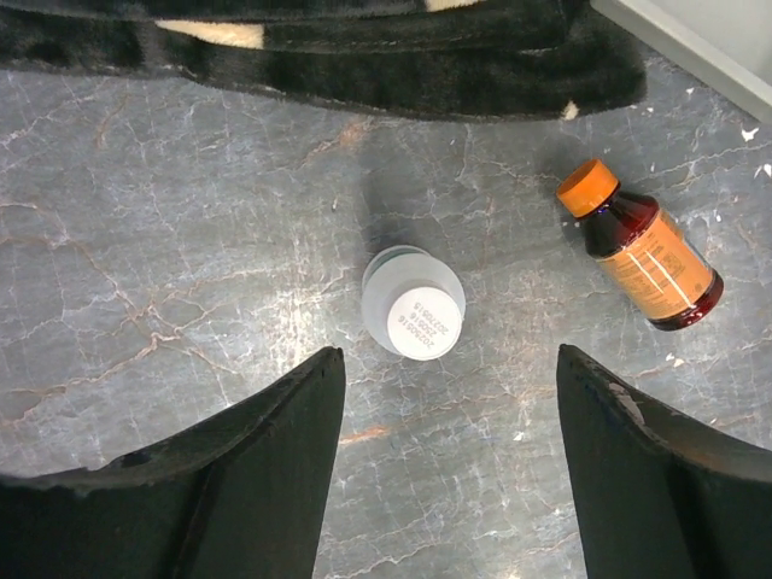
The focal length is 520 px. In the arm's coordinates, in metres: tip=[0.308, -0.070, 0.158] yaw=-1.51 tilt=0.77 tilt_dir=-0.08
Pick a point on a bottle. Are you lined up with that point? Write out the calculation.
Bottle: pixel (641, 247)
Going straight down, the gripper lands at: (432, 324)
Offset right in the picture ≈ 0.111 m
Offset up in the picture ≈ 0.026 m
Picture right, in the arm's axes = (cos(yaw), sin(yaw)) = (cos(-1.51), sin(-1.51)) = (0.061, -0.998)
Picture up, in the arm's axes = (-sin(yaw), cos(yaw)) = (0.998, 0.061)
Move = offset right · picture right + offset up · picture up = 0.111 · (0.061, -0.998) + 0.026 · (0.998, 0.061) = (0.033, -0.109) m
Target = tip + move = (0.308, -0.070) + (0.033, -0.109) = (0.341, -0.179) m
Length of the move = √(0.033² + (-0.109)²) = 0.114 m
Lined up (within 0.02 m)? 0.114 ≥ 0.02, so no
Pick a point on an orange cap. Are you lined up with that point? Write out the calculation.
Orange cap: pixel (588, 187)
Going straight down, the gripper lands at: (432, 324)
Offset right in the picture ≈ 0.085 m
Offset up in the picture ≈ 0.056 m
Picture right, in the arm's axes = (cos(yaw), sin(yaw)) = (cos(-1.51), sin(-1.51)) = (0.061, -0.998)
Picture up, in the arm's axes = (-sin(yaw), cos(yaw)) = (0.998, 0.061)
Move = offset right · picture right + offset up · picture up = 0.085 · (0.061, -0.998) + 0.056 · (0.998, 0.061) = (0.061, -0.081) m
Target = tip + move = (0.308, -0.070) + (0.061, -0.081) = (0.369, -0.151) m
Length of the move = √(0.061² + (-0.081)²) = 0.101 m
Lined up (within 0.02 m)? 0.101 ≥ 0.02, so no
